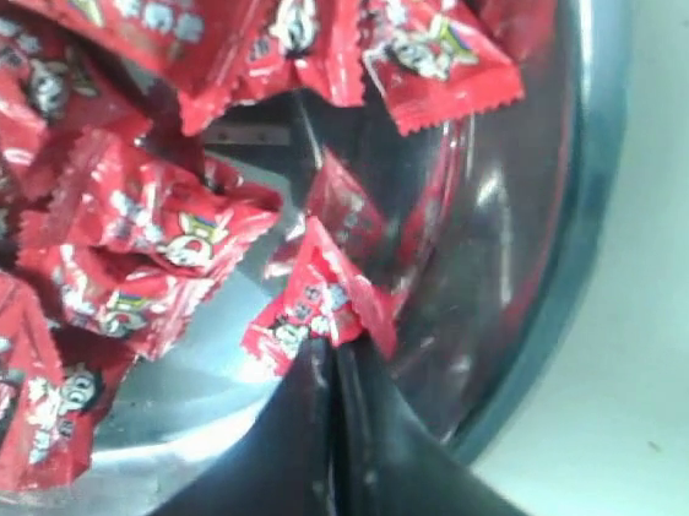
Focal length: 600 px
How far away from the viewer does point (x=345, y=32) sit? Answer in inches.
3.9

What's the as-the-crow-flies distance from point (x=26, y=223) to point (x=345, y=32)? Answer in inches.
3.1

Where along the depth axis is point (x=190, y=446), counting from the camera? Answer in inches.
6.7

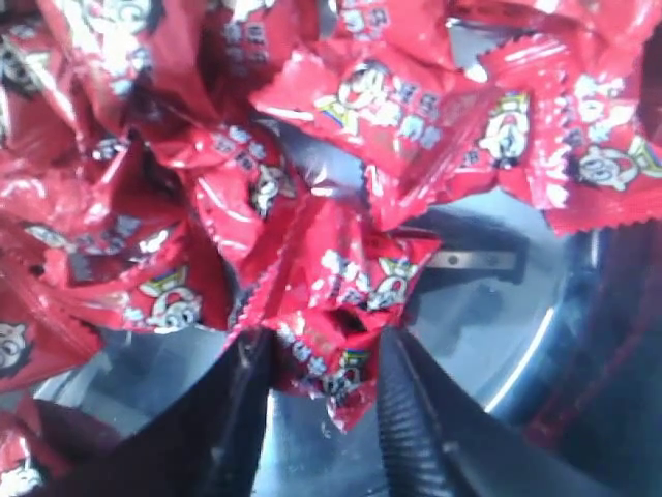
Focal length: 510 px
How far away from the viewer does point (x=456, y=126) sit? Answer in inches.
3.7

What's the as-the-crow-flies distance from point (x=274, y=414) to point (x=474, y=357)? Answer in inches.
2.1

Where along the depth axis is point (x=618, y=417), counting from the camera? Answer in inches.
4.4

